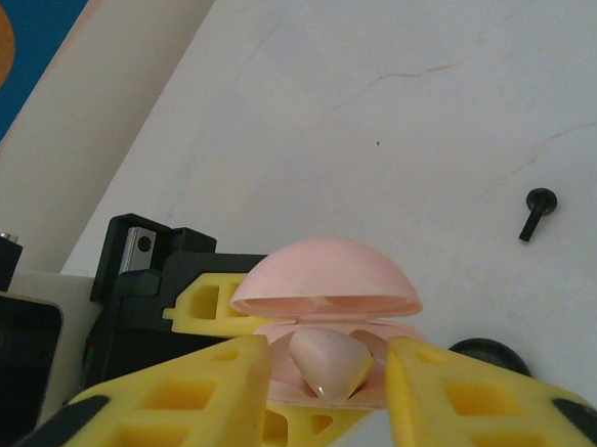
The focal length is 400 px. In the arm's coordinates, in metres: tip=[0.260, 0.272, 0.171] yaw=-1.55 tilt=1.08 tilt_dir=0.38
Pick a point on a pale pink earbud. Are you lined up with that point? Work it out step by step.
Pale pink earbud: at (330, 362)
Spot straight below the gripper: (328, 355)
Error right in the image ≈ 0.002 m
Error up in the image ≈ -0.002 m
Image right, in the arm's axes = (cos(yaw), sin(yaw)) = (cos(-1.55), sin(-1.55)) = (0.021, -1.000)
Image up, in the arm's axes = (-sin(yaw), cos(yaw)) = (1.000, 0.021)
Move = error right * image right + error up * image up = 0.002 * (0.021, -1.000) + (-0.002) * (1.000, 0.021) = (-0.002, -0.002) m
Goal = tip + move = (0.260, 0.272) + (-0.002, -0.002) = (0.258, 0.270) m
Distance to move = sqrt((-0.002)^2 + (-0.002)^2) = 0.003 m
Lined up (within 0.02 m)? 0.003 < 0.02, so yes
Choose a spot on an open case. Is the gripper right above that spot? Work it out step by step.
Open case: at (325, 284)
Spot straight below the gripper: (328, 355)
Error right in the image ≈ 0.006 m
Error up in the image ≈ 0.013 m
Image right, in the arm's axes = (cos(yaw), sin(yaw)) = (cos(-1.55), sin(-1.55)) = (0.021, -1.000)
Image up, in the arm's axes = (-sin(yaw), cos(yaw)) = (1.000, 0.021)
Move = error right * image right + error up * image up = 0.006 * (0.021, -1.000) + 0.013 * (1.000, 0.021) = (0.013, -0.006) m
Goal = tip + move = (0.260, 0.272) + (0.013, -0.006) = (0.273, 0.266) m
Distance to move = sqrt(0.013^2 + (-0.006)^2) = 0.014 m
Lined up (within 0.02 m)? 0.014 < 0.02, so yes
